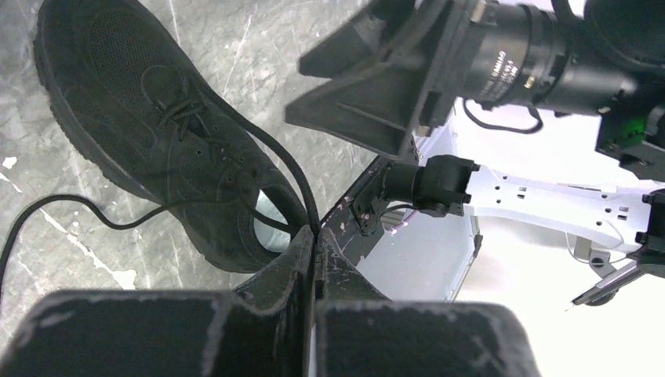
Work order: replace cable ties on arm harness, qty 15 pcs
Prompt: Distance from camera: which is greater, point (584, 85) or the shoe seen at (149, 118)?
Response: the shoe seen at (149, 118)

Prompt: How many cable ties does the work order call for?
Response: 15 pcs

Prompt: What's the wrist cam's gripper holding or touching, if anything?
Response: Looks like a black shoelace or cord

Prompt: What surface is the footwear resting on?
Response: The black shoe is on a scuffed grey surface.

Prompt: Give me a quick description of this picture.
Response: A wrist-camera view of a dark gripper with a black cord at its tips, a black lace-up shoe on a worn grey surface, and another robot arm with a black gripper at the right.

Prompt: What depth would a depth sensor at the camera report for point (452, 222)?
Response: 0.845 metres

